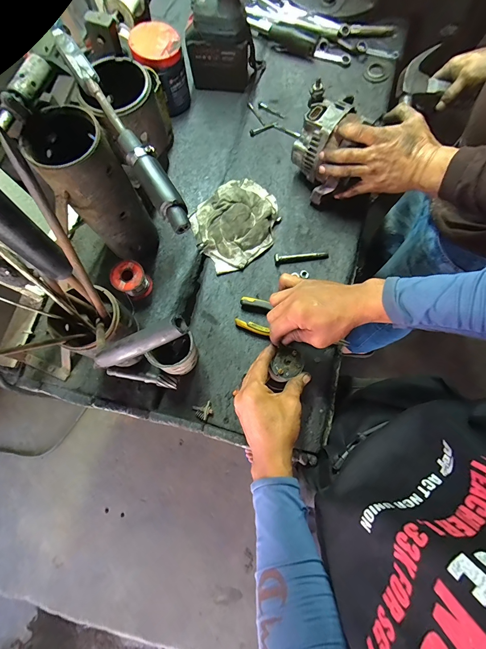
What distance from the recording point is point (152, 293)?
536 mm

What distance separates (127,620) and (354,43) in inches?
78.45

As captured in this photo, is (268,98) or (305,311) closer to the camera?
(305,311)

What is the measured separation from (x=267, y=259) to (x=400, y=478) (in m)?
0.403

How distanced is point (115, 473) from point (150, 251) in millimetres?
1129

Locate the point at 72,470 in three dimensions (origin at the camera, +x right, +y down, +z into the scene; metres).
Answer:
(-0.736, 0.628, 1.269)

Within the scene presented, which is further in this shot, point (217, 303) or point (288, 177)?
point (288, 177)

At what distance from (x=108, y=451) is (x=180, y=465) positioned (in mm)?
316

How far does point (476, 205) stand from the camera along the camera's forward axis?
402 mm

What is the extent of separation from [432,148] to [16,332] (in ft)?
2.382

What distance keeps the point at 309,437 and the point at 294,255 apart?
0.319 metres

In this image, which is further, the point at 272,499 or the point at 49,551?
the point at 49,551

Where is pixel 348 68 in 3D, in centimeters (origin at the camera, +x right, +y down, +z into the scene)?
(23.6, -56.9, 65.5)

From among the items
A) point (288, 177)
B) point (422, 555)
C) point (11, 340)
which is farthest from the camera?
point (288, 177)

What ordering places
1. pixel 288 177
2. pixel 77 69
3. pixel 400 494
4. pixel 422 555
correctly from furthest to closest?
pixel 288 177 → pixel 77 69 → pixel 400 494 → pixel 422 555

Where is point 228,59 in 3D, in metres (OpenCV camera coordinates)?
(-0.029, -0.521, 0.578)

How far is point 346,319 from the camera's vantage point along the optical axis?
35.8 centimetres

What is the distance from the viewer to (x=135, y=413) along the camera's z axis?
480 millimetres

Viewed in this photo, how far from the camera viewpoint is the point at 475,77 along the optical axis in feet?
1.775

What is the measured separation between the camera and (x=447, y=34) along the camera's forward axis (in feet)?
2.835

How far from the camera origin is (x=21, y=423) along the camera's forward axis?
1.333m

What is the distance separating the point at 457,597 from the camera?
6.65 inches

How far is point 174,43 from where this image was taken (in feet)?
1.732
